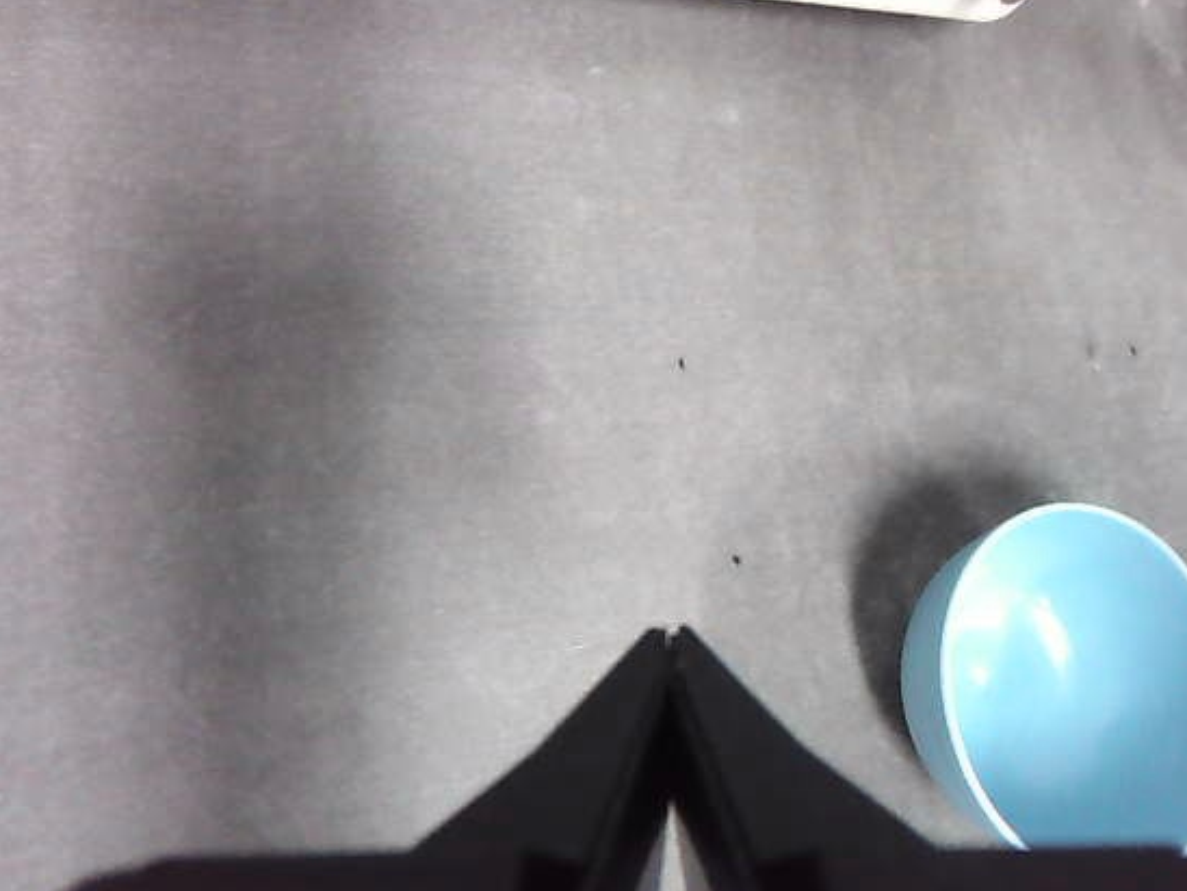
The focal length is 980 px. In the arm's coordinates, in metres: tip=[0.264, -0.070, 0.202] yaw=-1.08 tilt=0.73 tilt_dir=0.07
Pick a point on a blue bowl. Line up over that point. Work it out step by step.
Blue bowl: pixel (1073, 696)
Spot straight below the gripper: (453, 735)
Error right in the picture ≈ 0.228 m
Error up in the picture ≈ 0.014 m
Picture right, in the arm's axes = (cos(yaw), sin(yaw)) = (cos(-1.08), sin(-1.08)) = (0.471, -0.882)
Picture up, in the arm's axes = (-sin(yaw), cos(yaw)) = (0.882, 0.471)
Move = error right · picture right + error up · picture up = 0.228 · (0.471, -0.882) + 0.014 · (0.882, 0.471) = (0.120, -0.195) m
Goal = tip + move = (0.264, -0.070) + (0.120, -0.195) = (0.384, -0.265) m
Length of the move = √(0.120² + (-0.195)²) = 0.229 m
Lined up to begin with (within 0.02 m)? 0.229 ≥ 0.02, so no
